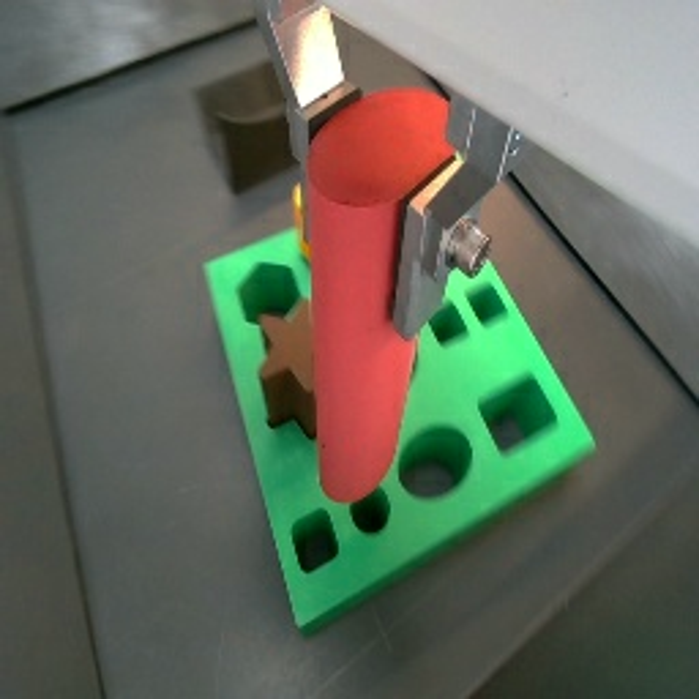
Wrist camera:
Input: Could you estimate how far the spot at column 296, row 580 is from the camera?
[1] 0.266 m [2] 0.400 m [3] 0.177 m [4] 0.118 m
Output: 1
Input: How far off is the spot at column 353, row 192 from the spot at column 296, row 580?
[1] 0.076 m [2] 0.124 m [3] 0.205 m [4] 0.337 m
Output: 3
Input: Estimate how far from the lens the spot at column 634, row 653 is.
[1] 0.230 m [2] 0.126 m
Output: 1
